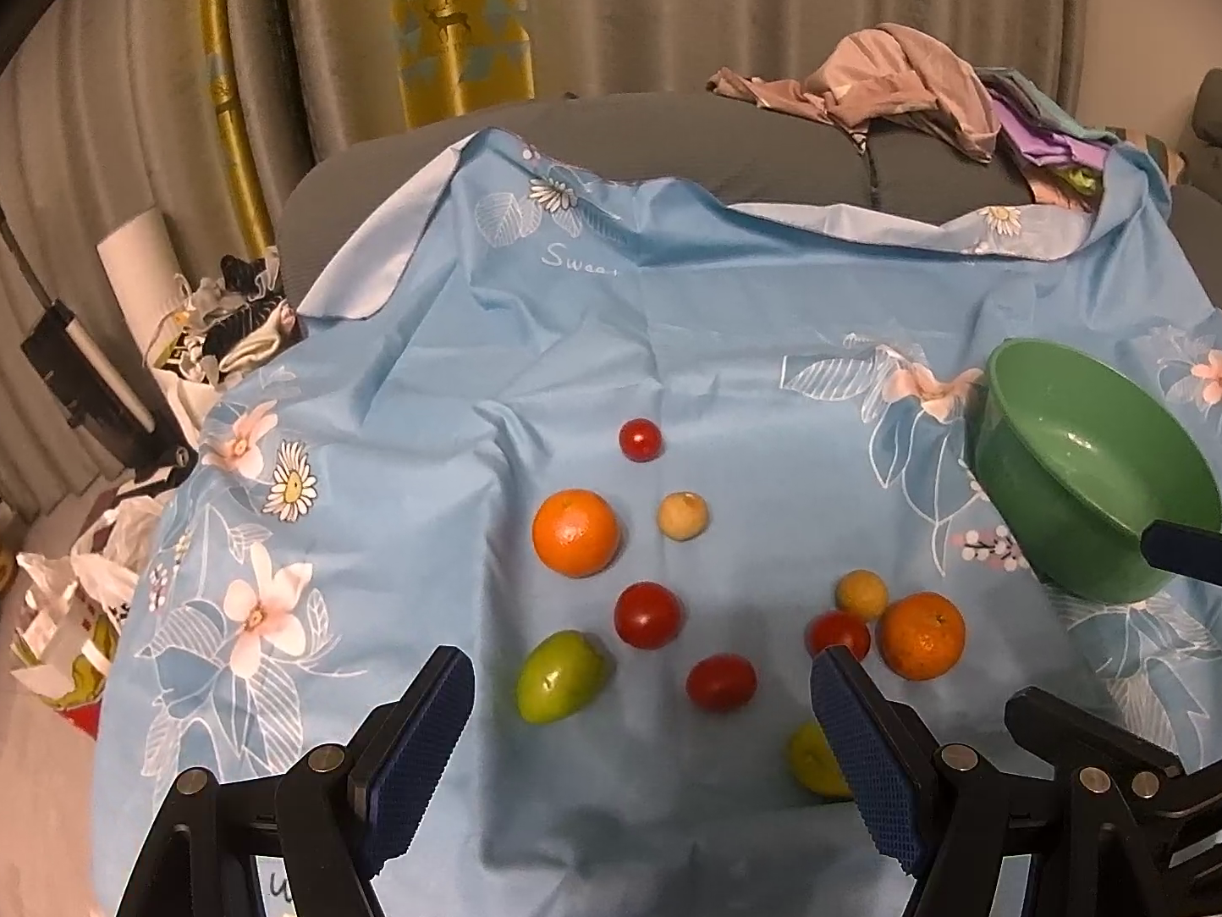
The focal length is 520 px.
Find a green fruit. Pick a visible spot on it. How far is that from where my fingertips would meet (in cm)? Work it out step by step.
Where the fingertips would meet: at (646, 648), depth ≈ 13.1 cm
Green fruit: at (558, 676), depth ≈ 20.9 cm
Ahead = object depth - fingertip depth = 20.9 - 13.1 = 7.8 cm
Right of the fingertips ≈ -3.7 cm
Down from the fingertips ≈ 3.4 cm
Distance = sqrt(ahead^2 + right^2 + down^2) = sqrt(7.8^2 + (-3.7)^2 + 3.4^2) = 9.3 cm
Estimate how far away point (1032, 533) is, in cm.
23.3
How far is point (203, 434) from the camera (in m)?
0.35
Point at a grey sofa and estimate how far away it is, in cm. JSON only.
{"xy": [650, 135], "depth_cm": 48.4}
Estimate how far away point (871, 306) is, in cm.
45.3
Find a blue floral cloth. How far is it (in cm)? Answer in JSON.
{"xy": [701, 355], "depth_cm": 38.0}
